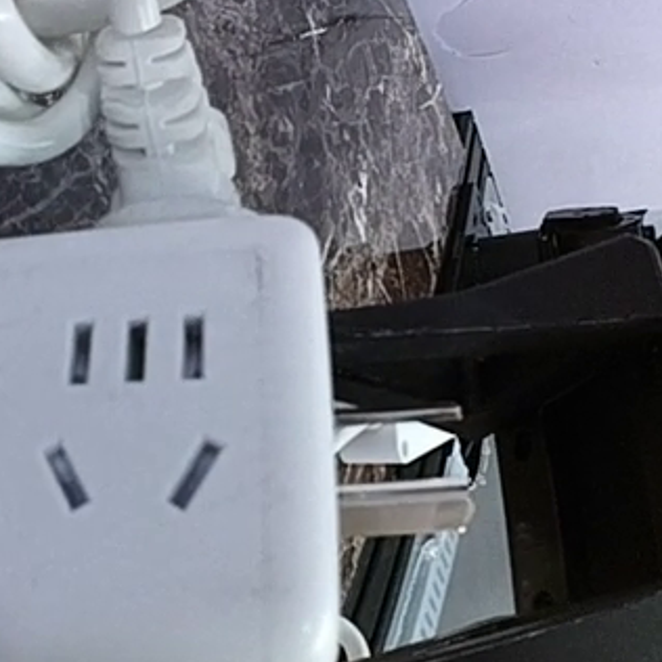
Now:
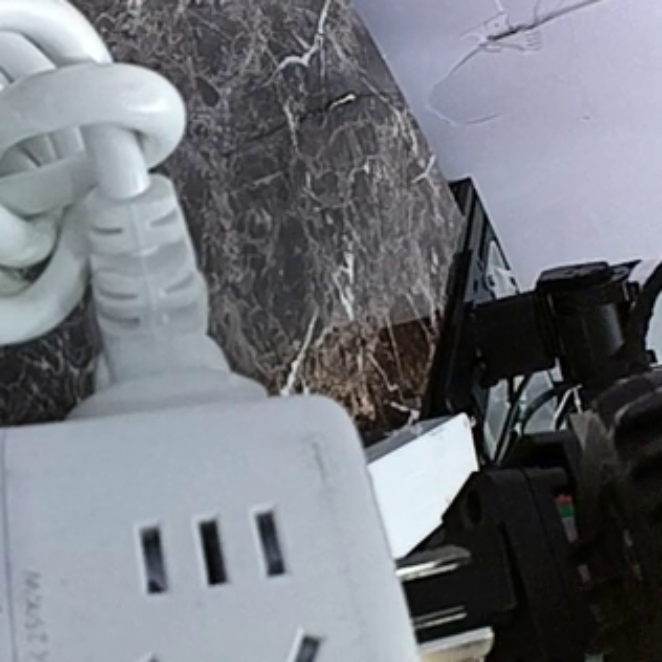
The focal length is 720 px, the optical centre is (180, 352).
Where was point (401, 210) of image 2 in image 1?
[410, 135]
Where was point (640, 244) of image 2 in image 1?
[644, 196]
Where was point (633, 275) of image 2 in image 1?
[646, 221]
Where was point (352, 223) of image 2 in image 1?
[367, 142]
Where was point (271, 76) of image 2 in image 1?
out of view
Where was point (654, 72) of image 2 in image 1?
out of view
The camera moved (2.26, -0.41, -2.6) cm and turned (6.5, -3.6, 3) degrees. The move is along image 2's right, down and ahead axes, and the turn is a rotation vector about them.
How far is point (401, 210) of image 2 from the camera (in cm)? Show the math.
Match in image 1: (410, 135)
Lens distortion: too large to triangulate
Depth ≈ 49.4 cm
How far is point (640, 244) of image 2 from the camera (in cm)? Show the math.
Match in image 1: (644, 196)
Lens distortion: too large to triangulate
Depth ≈ 65.0 cm
